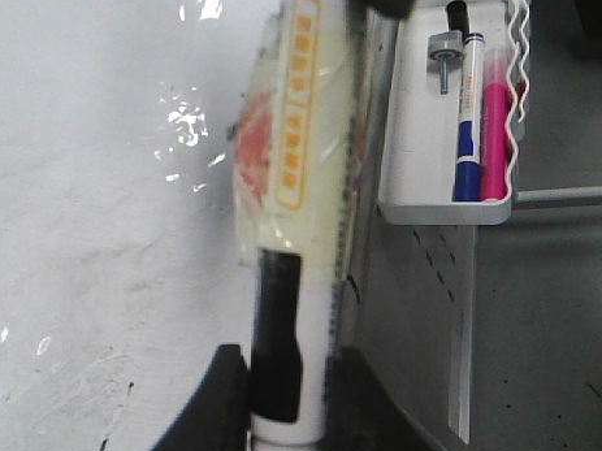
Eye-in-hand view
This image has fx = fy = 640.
Check if the surface at (x=246, y=309) is closer to camera than the surface at (x=571, y=76). Write 1 for yes and 0 for no.
Answer: 1
What's the depth to the surface at (x=277, y=281)? (in mm)
Answer: 107 millimetres
Work out whether the surface at (x=432, y=121) or the surface at (x=107, y=107) is the more distant one.
Answer: the surface at (x=432, y=121)
How far is the surface at (x=59, y=394) from me, looking through this camera? (in mm)
Answer: 195 millimetres
How far from the camera would you say the surface at (x=111, y=176) is? (in mm)
Answer: 224 millimetres
